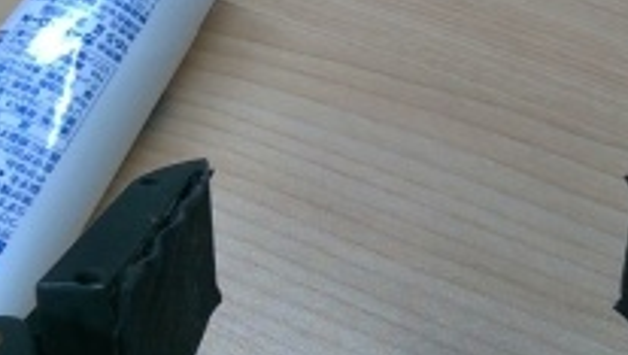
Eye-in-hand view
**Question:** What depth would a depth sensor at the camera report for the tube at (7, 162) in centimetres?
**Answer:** About 14.7 centimeters.

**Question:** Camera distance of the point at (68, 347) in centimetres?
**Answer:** Approximately 6.7 centimeters.

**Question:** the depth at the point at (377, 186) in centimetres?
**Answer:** Close to 16.7 centimeters.

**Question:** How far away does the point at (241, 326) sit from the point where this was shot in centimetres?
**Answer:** Its depth is about 15.0 centimeters.

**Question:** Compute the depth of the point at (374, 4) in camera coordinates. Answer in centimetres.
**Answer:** It's about 20.4 centimeters away.

